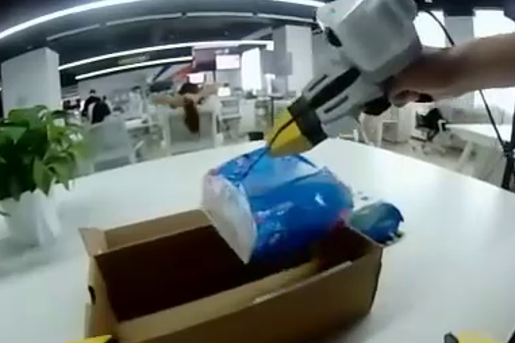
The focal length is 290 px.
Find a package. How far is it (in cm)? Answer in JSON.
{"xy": [271, 205], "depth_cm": 25.3}
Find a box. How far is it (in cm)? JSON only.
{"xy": [175, 334], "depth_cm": 19.1}
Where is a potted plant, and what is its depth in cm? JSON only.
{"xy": [37, 133], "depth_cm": 42.0}
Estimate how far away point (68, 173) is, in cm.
47.8
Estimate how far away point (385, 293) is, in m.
0.34
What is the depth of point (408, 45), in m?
0.18
